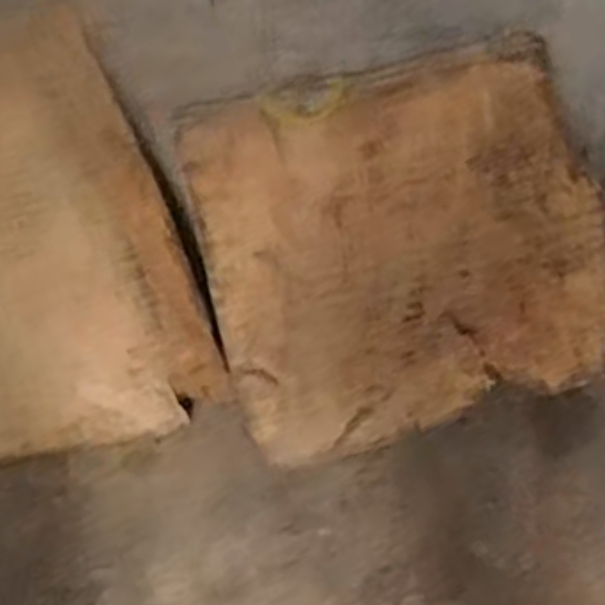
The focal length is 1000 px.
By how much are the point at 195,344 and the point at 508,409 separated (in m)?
0.441

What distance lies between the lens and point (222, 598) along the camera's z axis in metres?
1.305

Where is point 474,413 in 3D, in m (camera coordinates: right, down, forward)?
(0.237, 0.151, 1.378)

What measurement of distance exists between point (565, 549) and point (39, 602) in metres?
0.673

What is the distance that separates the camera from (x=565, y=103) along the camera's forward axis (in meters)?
1.285

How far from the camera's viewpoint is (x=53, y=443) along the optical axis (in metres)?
1.343

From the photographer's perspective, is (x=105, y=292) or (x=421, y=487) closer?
(x=105, y=292)

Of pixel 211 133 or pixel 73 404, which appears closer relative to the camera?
pixel 211 133

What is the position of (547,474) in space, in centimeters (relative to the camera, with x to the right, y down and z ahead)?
(33.6, 23.6, 137.5)

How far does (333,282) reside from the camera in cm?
120.3

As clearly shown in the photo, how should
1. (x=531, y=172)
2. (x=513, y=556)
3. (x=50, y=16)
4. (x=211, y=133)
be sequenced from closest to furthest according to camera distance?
(x=50, y=16), (x=211, y=133), (x=531, y=172), (x=513, y=556)

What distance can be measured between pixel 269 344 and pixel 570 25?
531mm

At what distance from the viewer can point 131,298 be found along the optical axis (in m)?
1.193

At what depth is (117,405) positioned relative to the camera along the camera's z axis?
4.340 ft

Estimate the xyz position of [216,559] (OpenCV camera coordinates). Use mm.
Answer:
(-110, 332, 1331)

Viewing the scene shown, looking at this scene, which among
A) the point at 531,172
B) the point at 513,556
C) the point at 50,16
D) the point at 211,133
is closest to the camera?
the point at 50,16

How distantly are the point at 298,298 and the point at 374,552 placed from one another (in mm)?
368

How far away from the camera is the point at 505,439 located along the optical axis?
1.386 m

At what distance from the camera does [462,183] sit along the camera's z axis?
120.7cm

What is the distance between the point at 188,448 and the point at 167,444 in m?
0.031

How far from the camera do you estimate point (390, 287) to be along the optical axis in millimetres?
1243

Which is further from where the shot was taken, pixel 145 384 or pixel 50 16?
pixel 145 384

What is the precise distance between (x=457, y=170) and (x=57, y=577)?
71.0cm
